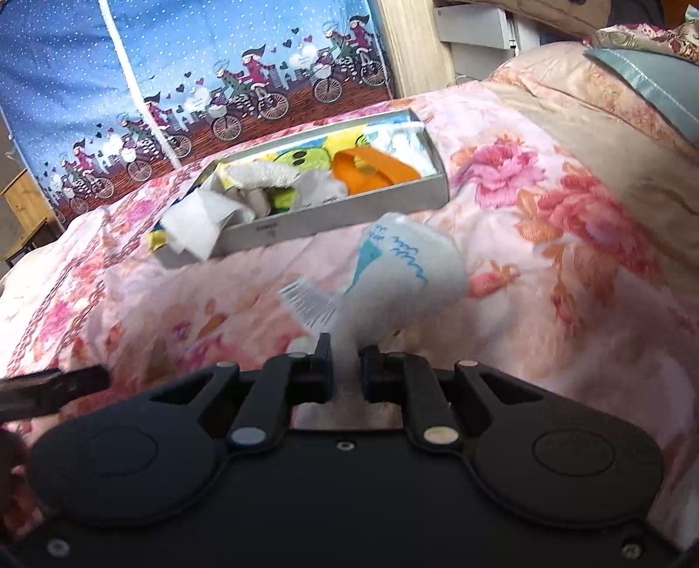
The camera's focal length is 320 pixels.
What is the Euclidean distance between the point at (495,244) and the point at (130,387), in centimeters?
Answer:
34.9 centimeters.
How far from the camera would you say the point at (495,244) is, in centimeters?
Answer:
24.8 centimeters.
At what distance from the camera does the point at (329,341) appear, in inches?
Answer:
4.6 inches.
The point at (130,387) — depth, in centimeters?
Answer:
23.8 centimeters.
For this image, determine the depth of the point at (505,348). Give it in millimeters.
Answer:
181 millimeters.
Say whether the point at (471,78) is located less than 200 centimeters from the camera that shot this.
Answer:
Yes.
